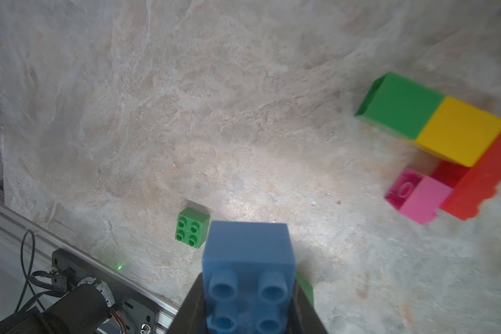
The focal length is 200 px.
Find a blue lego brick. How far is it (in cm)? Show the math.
Location: (247, 262)
Opposite edges: (202, 277), (294, 277)
Apparent size = 294 - 202 = 92 px
Actual size ≈ 3.3 cm
Depth = focal length · actual size / apparent size = 200 · 3.3 / 92 = 7.2 cm
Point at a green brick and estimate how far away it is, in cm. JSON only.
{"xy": [398, 106], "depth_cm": 14.5}
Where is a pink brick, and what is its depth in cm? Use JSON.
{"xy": [416, 194], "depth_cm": 15.3}
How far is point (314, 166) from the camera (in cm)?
20.0
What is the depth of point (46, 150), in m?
0.309
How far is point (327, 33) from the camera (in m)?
0.177
